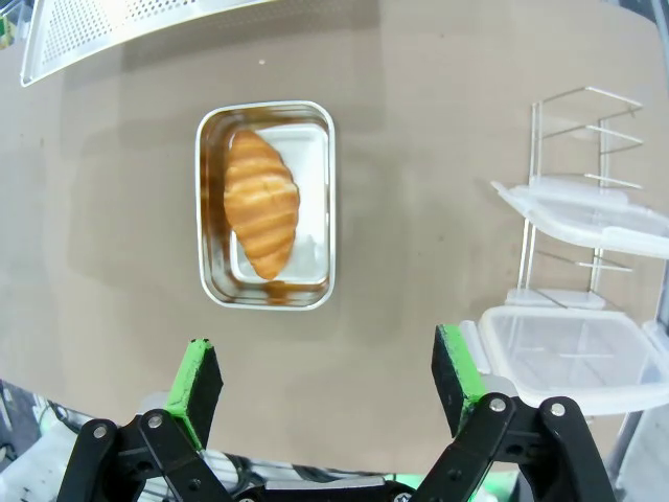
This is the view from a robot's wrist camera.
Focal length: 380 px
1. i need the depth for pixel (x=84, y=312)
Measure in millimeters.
The camera is 433mm from pixel (x=84, y=312).
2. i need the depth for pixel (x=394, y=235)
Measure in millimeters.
The camera is 374mm from pixel (x=394, y=235).
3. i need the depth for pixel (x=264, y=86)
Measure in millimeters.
The camera is 362mm from pixel (x=264, y=86).
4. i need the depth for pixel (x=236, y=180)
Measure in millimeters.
The camera is 337mm from pixel (x=236, y=180).
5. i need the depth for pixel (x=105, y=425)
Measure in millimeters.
The camera is 83mm from pixel (x=105, y=425).
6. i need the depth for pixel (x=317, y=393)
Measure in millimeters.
The camera is 413mm from pixel (x=317, y=393).
